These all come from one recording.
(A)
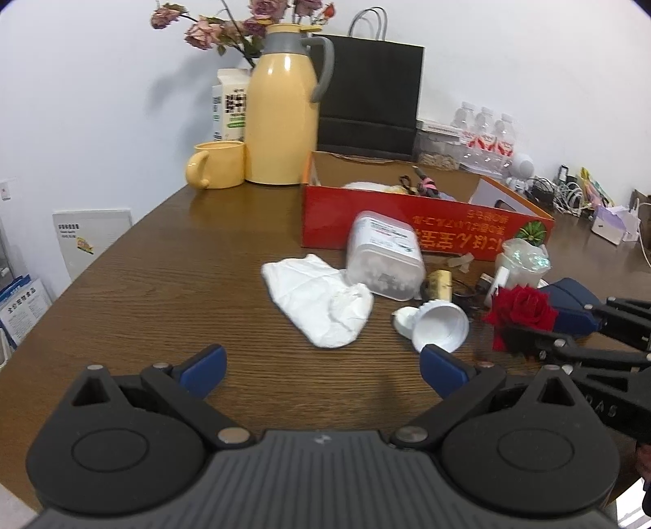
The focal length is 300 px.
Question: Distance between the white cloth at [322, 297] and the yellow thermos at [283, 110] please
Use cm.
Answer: 38.3 cm

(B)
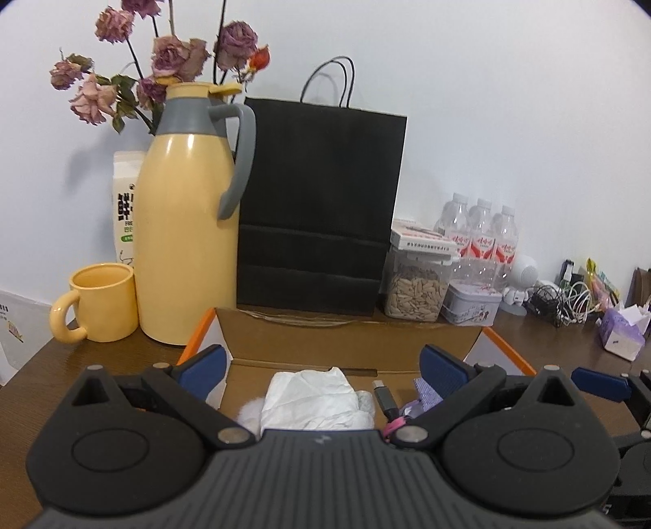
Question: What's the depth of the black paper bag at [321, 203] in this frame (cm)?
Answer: 44.9 cm

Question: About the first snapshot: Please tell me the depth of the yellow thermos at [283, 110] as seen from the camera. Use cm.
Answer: 46.9 cm

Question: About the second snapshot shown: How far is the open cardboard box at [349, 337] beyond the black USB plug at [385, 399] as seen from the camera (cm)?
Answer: 13.3 cm

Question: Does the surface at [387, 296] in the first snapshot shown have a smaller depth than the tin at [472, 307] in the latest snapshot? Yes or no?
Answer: yes

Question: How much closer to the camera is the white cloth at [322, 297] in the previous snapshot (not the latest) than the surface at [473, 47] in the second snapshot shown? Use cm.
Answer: 21.9 cm

